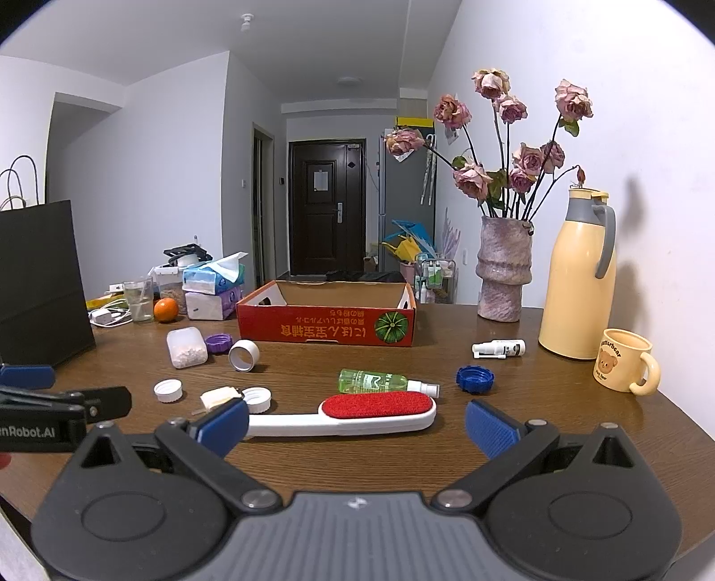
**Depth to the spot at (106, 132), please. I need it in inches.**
About 94.1 in

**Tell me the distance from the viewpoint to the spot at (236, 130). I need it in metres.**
About 2.749 m

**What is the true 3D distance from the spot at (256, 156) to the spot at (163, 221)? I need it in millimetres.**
About 1508 mm

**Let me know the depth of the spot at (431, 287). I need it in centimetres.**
About 217.4 cm

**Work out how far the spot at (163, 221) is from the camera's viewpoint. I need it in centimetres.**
About 270.2 cm

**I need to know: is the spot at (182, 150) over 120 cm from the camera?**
Yes

